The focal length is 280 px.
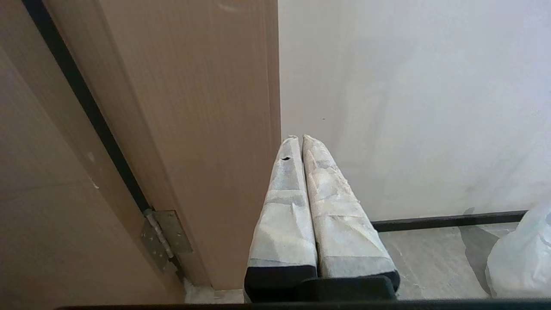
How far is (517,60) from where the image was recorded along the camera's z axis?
21.24 inches

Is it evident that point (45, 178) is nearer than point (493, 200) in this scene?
Yes

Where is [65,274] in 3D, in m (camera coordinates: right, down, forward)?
(-0.415, 0.228, 0.552)

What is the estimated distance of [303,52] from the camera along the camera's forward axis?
0.503 meters

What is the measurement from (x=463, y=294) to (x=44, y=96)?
0.975 metres

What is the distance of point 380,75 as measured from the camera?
0.543 m

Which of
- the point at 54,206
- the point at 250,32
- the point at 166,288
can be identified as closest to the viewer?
the point at 250,32

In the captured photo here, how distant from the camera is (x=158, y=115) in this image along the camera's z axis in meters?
0.394

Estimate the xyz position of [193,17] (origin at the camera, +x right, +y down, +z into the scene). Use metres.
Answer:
(-0.092, -0.158, 0.312)

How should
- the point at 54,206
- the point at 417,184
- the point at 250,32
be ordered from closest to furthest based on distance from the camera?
the point at 250,32 → the point at 54,206 → the point at 417,184

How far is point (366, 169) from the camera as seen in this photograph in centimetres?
71.5

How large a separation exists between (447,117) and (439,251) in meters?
0.446

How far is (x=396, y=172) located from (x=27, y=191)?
747 mm

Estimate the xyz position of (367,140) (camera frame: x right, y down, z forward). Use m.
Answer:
(0.214, -0.044, 0.652)

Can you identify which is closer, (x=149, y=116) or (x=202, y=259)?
(x=149, y=116)

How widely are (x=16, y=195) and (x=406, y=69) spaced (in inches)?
26.58

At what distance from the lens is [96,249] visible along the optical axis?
0.500 m

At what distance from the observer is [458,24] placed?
0.487 metres

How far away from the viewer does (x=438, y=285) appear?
0.765 m

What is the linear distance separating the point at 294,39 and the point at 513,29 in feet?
1.294

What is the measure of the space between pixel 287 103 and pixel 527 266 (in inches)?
27.21

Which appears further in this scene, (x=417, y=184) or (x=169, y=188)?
(x=417, y=184)

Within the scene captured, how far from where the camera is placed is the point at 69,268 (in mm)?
538
